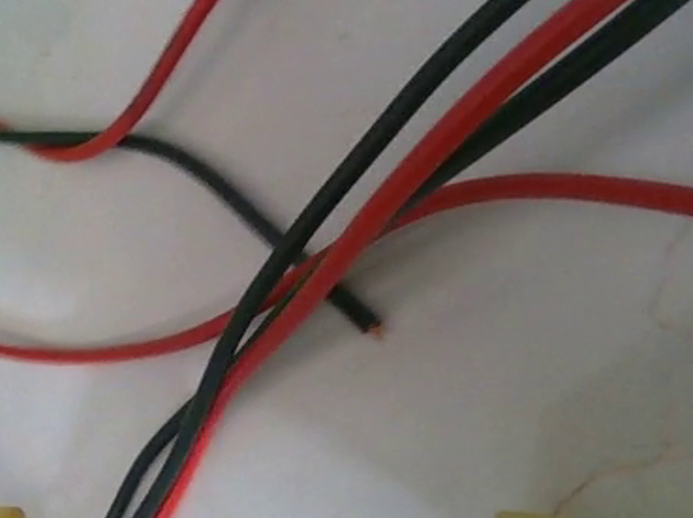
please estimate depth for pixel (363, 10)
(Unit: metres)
0.111 m
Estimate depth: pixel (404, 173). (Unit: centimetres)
8.9 cm
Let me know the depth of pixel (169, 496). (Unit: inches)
5.5 in
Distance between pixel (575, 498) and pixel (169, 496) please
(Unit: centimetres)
7.6 cm
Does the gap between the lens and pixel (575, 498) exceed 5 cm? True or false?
True
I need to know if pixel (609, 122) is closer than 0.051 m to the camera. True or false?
False
